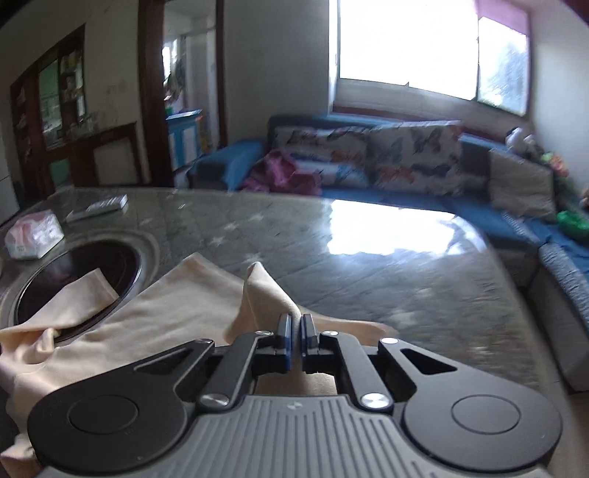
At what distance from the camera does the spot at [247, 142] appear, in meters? 1.642 meters
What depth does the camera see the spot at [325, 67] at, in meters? 1.560 meters
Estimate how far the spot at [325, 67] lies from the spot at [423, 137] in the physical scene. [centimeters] 81.9 centimeters
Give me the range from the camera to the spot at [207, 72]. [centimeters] 338.9 centimeters
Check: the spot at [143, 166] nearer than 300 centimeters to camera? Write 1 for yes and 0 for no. 1
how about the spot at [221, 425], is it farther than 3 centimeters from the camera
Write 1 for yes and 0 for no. 1
